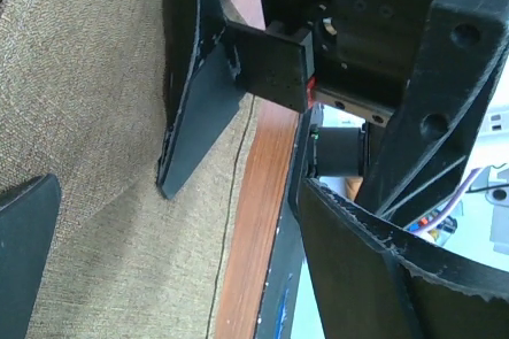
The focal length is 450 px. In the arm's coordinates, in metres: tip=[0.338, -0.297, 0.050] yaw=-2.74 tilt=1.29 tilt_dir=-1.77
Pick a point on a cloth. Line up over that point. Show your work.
Cloth: at (23, 74)
Where the gripper would land: (80, 181)
Error right in the image ≈ -0.030 m
Error up in the image ≈ 0.035 m
Image right, in the arm's axes = (cos(yaw), sin(yaw)) = (cos(-2.74), sin(-2.74)) = (-0.920, -0.391)
Image up, in the arm's axes = (-sin(yaw), cos(yaw)) = (0.391, -0.920)
Move = error right × image right + error up × image up = -0.030 × (-0.920, -0.391) + 0.035 × (0.391, -0.920) = (0.041, -0.020) m
New position = tip + move = (0.338, -0.297) + (0.041, -0.020) = (0.379, -0.317) m
Length of the move = √(0.041² + (-0.020)²) = 0.046 m
Lined up already (within 0.02 m)? 0.046 ≥ 0.02, so no
